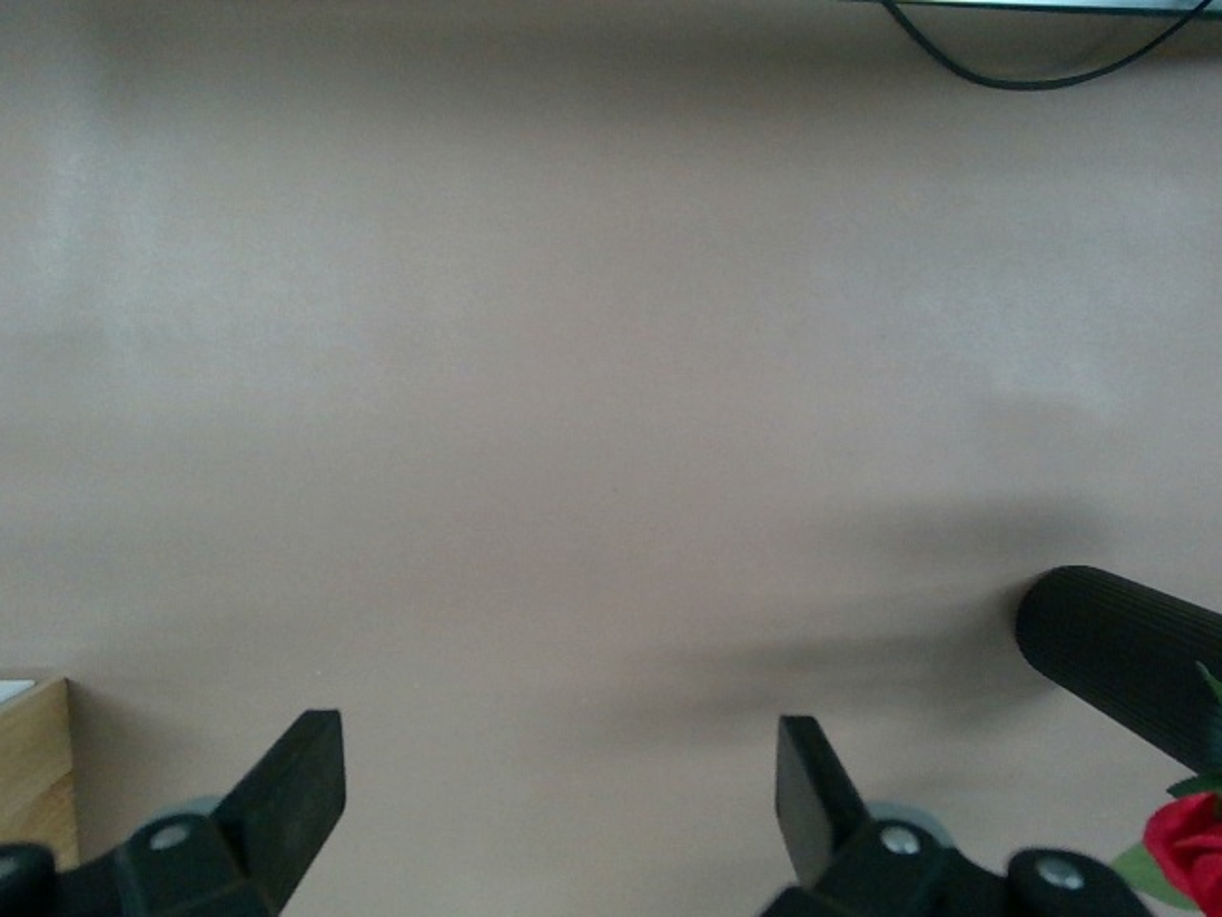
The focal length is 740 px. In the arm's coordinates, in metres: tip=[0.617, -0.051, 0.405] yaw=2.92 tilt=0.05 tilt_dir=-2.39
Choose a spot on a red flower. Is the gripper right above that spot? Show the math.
Red flower: at (1180, 839)
Spot straight below the gripper: (582, 499)
Offset right in the image ≈ 0.253 m
Offset up in the image ≈ -0.113 m
Image right, in the arm's axes = (cos(yaw), sin(yaw)) = (cos(2.92), sin(2.92)) = (-0.976, 0.220)
Image up, in the arm's axes = (-sin(yaw), cos(yaw)) = (-0.220, -0.976)
Move = offset right × image right + offset up × image up = 0.253 × (-0.976, 0.220) + (-0.113) × (-0.220, -0.976) = (-0.222, 0.166) m
New position = tip + move = (0.617, -0.051) + (-0.222, 0.166) = (0.395, 0.115) m
Distance to move = √((-0.222)² + 0.166²) = 0.277 m
Lined up (within 0.02 m)? 0.277 ≥ 0.02, so no
